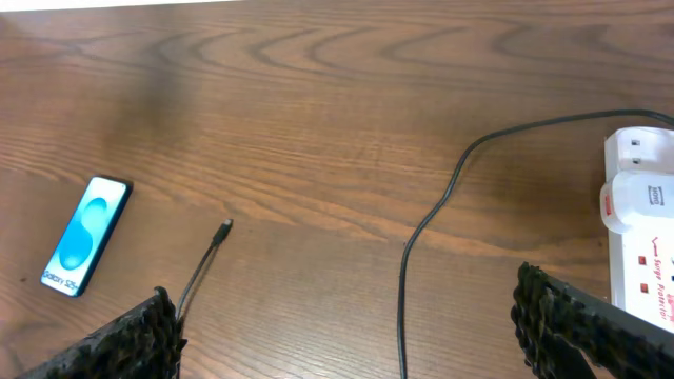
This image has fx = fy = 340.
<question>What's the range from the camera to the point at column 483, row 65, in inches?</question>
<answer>16 in</answer>
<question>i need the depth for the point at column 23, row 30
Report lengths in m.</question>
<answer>0.70 m</answer>
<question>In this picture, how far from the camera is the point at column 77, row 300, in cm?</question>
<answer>43 cm</answer>
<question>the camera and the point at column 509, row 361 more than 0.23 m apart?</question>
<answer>yes</answer>
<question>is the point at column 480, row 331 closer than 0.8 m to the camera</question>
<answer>yes</answer>
